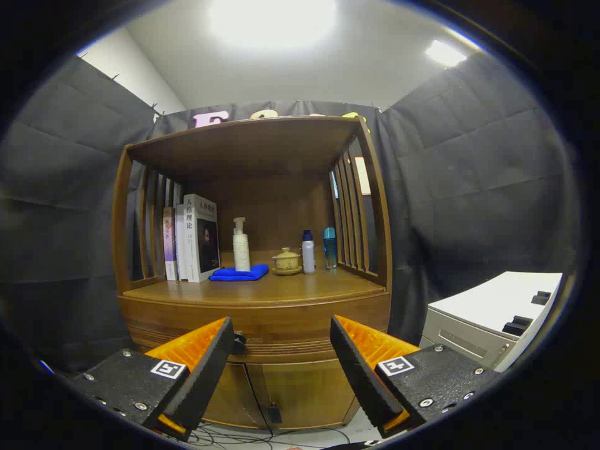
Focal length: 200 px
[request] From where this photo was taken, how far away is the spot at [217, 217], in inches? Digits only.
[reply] 24.6
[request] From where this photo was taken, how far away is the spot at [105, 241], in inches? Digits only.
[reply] 24.5
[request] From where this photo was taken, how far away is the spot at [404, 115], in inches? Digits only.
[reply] 49.3
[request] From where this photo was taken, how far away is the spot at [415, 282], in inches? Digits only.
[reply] 44.0
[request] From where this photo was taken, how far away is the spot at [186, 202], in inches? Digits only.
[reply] 18.0
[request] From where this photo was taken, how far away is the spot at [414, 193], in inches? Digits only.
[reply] 46.5
